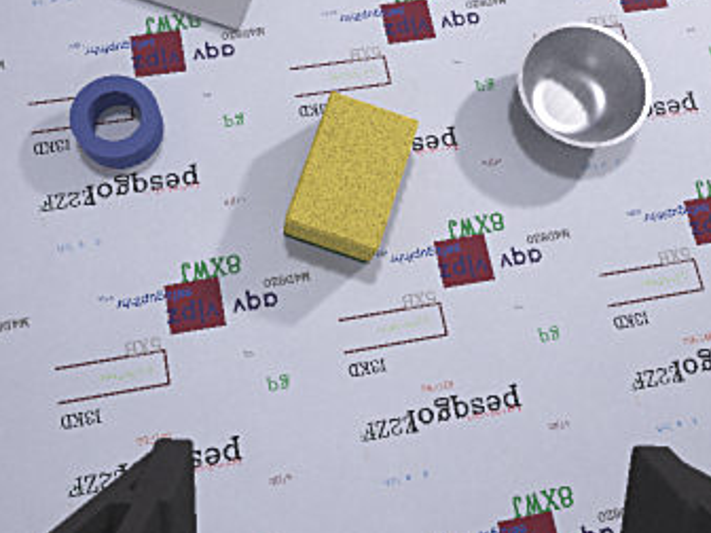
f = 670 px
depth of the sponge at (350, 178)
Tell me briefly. Roughly 38.8 centimetres.
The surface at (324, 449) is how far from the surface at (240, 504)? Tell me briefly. Around 5.6 centimetres, point to point.
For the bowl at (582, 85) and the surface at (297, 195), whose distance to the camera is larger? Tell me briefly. I'd go with the bowl at (582, 85).
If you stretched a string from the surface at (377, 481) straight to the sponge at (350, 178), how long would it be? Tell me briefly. approx 17.4 centimetres
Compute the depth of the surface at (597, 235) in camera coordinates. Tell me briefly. Roughly 43.8 centimetres.
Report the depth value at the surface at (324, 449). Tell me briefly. Its depth is about 38.6 centimetres.
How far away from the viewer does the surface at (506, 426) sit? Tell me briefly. I'd say 40.4 centimetres.
